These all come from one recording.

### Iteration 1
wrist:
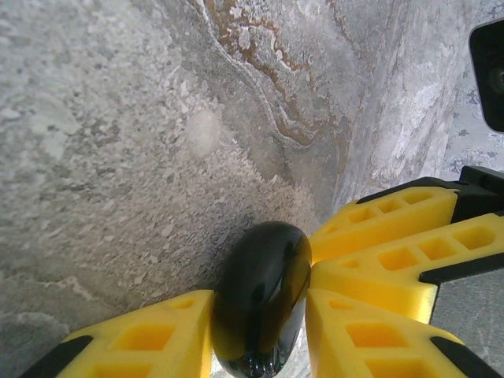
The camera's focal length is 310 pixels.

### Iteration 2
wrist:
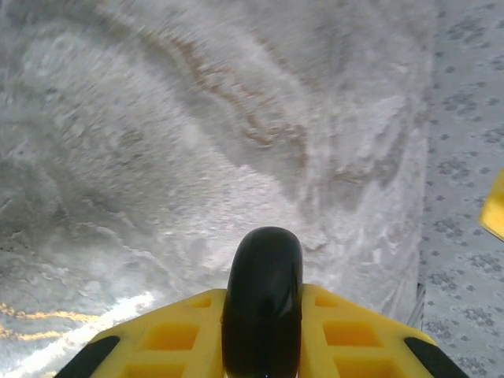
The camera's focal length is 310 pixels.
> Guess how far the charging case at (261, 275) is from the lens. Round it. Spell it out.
Three inches
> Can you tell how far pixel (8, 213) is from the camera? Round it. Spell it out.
Four inches
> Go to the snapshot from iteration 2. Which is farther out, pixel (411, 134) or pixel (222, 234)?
Pixel (411, 134)
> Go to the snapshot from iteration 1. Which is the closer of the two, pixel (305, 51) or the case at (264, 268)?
The case at (264, 268)
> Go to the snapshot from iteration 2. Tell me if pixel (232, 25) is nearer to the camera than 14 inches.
Yes
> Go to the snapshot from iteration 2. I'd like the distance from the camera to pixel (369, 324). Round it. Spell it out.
Three inches
